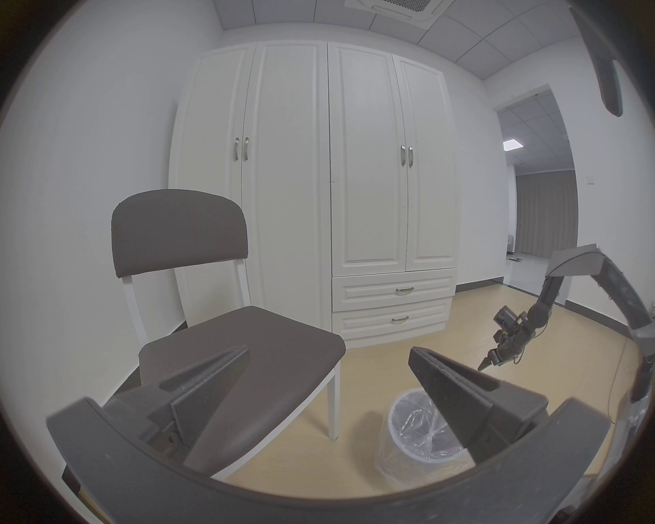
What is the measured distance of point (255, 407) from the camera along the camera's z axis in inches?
7.69

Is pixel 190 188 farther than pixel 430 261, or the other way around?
pixel 430 261

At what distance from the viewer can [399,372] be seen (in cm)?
74.1

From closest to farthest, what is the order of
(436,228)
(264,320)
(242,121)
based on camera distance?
(264,320), (242,121), (436,228)

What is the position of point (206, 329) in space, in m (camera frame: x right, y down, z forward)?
(-0.307, 0.169, 0.378)

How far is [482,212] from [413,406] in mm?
2112

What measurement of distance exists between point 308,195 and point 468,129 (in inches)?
82.61

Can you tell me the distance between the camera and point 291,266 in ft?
2.64

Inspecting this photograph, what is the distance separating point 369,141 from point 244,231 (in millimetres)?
701

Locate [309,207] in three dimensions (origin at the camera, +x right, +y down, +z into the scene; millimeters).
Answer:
(-77, -249, 763)

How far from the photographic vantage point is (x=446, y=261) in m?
0.93

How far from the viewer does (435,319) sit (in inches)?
39.28

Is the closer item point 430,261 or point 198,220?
point 198,220

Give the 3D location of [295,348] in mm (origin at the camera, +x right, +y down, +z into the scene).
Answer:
(-65, 175, 338)

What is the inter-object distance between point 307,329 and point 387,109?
106.2 cm

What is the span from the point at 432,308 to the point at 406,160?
86.1 centimetres

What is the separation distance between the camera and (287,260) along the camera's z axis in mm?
796

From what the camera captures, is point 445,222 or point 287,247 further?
point 445,222

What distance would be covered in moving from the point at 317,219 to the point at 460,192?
86.8 cm

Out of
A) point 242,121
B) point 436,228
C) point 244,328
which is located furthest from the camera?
point 436,228

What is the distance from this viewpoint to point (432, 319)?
0.99 meters

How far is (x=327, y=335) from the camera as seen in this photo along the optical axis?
38.4 cm

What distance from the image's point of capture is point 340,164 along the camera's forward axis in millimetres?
743
